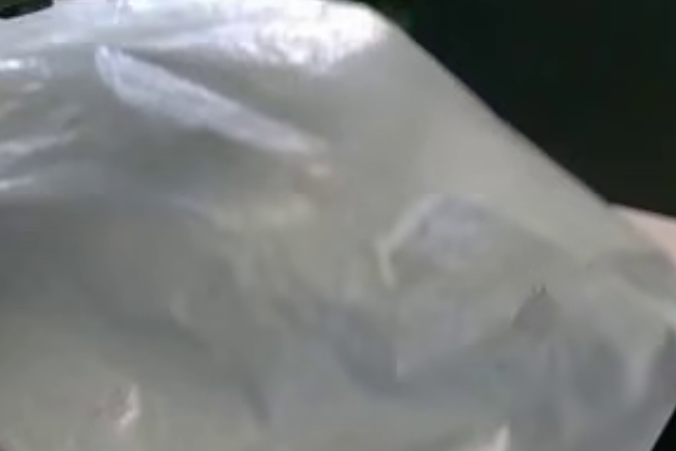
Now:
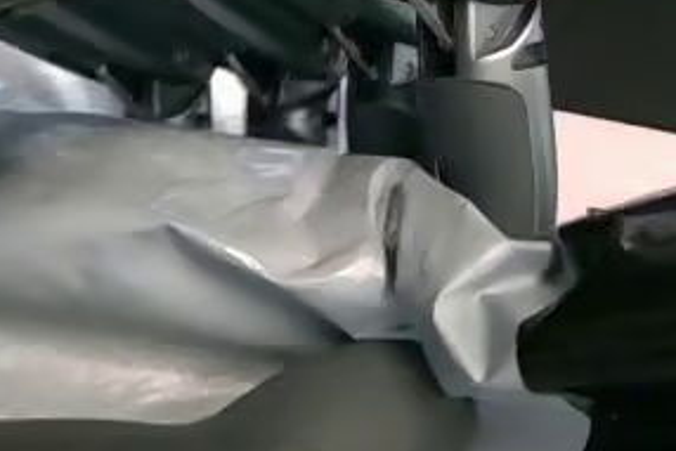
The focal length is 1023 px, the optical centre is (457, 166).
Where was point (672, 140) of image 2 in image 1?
[619, 210]
